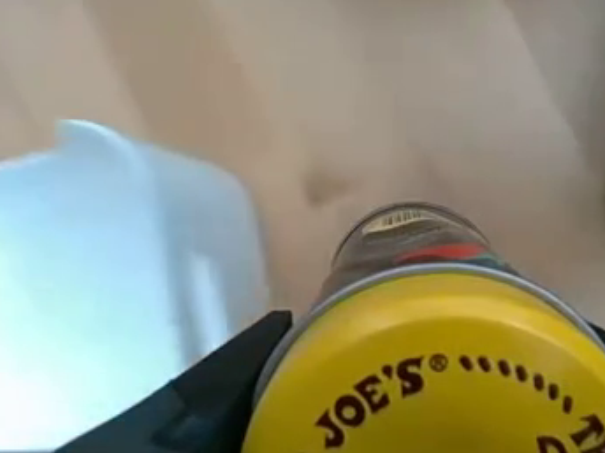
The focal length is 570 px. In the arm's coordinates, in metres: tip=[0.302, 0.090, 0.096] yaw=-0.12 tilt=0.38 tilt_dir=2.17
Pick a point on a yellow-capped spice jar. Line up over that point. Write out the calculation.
Yellow-capped spice jar: at (447, 424)
Spot straight below the gripper: (418, 336)
Offset right in the picture ≈ 0.010 m
Offset up in the picture ≈ 0.000 m
Picture right, in the arm's axes = (cos(yaw), sin(yaw)) = (cos(-0.12), sin(-0.12)) = (0.993, -0.120)
Picture up, in the arm's axes = (-sin(yaw), cos(yaw)) = (0.120, 0.993)
Move = offset right * picture right + offset up * picture up = 0.010 * (0.993, -0.120) + 0.000 * (0.120, 0.993) = (0.010, -0.001) m
Goal = tip + move = (0.302, 0.090) + (0.010, -0.001) = (0.312, 0.089) m
Length of the move = sqrt(0.010^2 + (-0.001)^2) = 0.010 m
Already lined up (within 0.02 m)? 0.010 < 0.02, so yes
